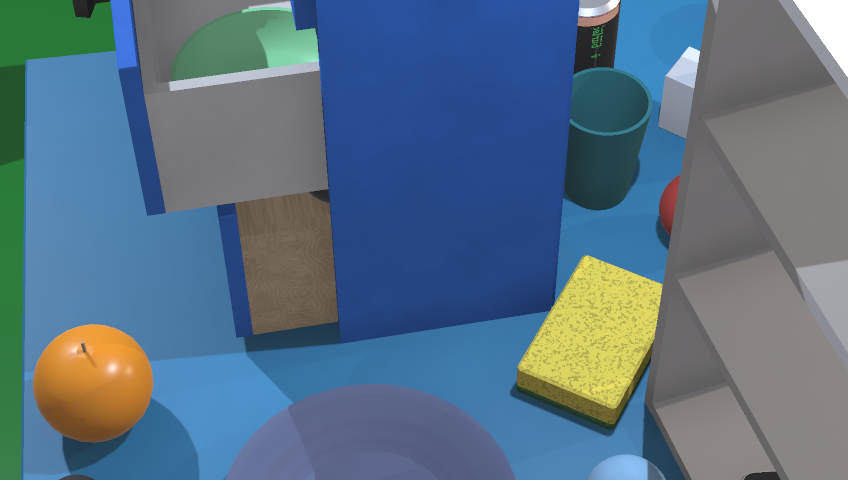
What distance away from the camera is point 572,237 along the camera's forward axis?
1.30 meters

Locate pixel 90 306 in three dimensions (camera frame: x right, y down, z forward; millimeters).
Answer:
(-241, 48, 1259)

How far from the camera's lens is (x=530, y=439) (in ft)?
3.88

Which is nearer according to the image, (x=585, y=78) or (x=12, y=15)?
(x=585, y=78)

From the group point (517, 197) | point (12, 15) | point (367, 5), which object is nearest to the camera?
point (367, 5)

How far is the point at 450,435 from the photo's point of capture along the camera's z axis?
3.829 feet

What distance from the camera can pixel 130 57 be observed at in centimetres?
101.9

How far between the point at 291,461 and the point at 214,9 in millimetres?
325

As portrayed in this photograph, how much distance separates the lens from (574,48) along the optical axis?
3.473 ft

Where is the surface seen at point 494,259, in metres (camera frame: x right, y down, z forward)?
(0.048, 0.013, 1.195)

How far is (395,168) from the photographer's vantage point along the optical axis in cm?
110.5

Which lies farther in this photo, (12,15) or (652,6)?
(12,15)

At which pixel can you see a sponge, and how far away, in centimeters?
[593,343], 119.9 centimeters

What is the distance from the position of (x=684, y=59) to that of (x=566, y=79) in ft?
0.95

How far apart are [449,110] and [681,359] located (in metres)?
0.24

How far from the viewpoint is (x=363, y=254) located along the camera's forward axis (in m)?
1.16

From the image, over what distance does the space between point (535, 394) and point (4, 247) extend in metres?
1.43

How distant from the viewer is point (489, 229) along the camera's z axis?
1169 millimetres
